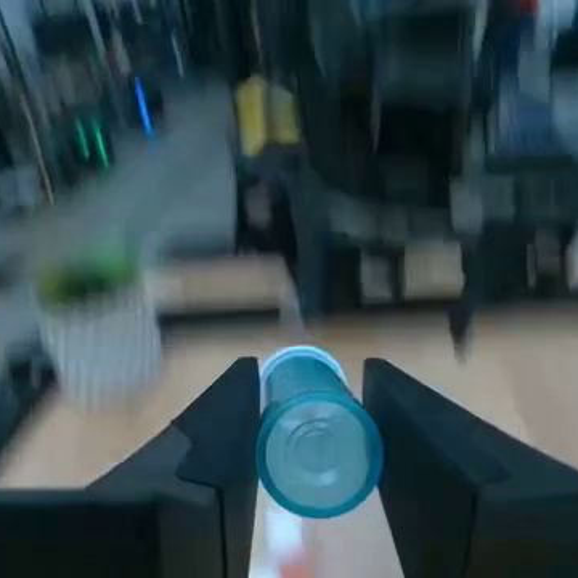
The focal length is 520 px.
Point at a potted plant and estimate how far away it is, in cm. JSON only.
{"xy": [97, 315], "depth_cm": 56.0}
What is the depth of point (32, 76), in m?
4.593
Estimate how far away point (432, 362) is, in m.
0.588
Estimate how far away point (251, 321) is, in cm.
69.2
